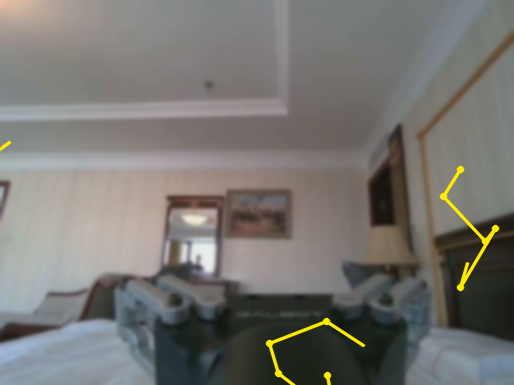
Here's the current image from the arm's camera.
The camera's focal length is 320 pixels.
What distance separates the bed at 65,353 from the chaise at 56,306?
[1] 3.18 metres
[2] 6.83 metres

1

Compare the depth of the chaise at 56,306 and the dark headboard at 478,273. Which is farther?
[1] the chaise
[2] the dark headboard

1

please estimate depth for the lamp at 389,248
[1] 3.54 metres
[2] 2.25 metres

2

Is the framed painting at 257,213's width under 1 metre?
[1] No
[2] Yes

2

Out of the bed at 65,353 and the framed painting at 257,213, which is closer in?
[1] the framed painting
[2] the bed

2

